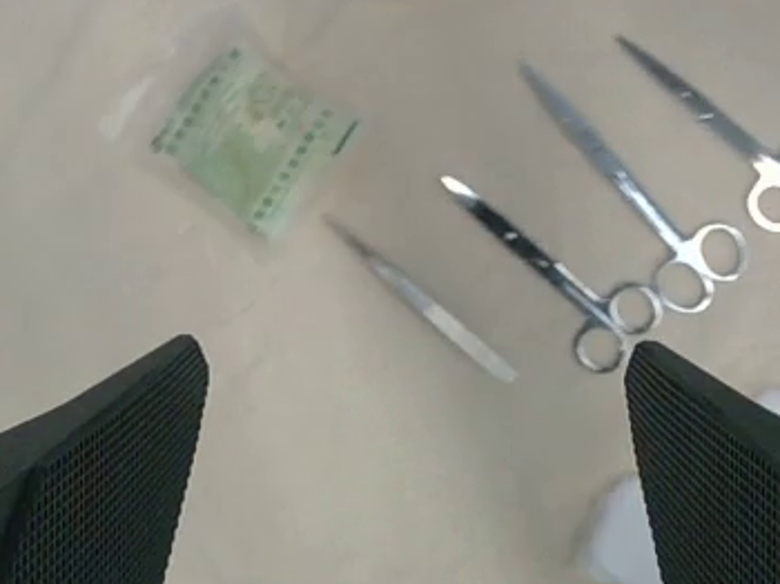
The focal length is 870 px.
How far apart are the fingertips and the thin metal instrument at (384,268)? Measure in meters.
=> 0.311 m away.
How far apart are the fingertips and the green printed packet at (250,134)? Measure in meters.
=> 0.306 m away.
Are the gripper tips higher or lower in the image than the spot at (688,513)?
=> In the image, the gripper tips appear higher than the spot at (688,513).
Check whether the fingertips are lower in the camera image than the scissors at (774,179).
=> Yes.
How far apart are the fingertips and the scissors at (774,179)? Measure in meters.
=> 0.371 m away.
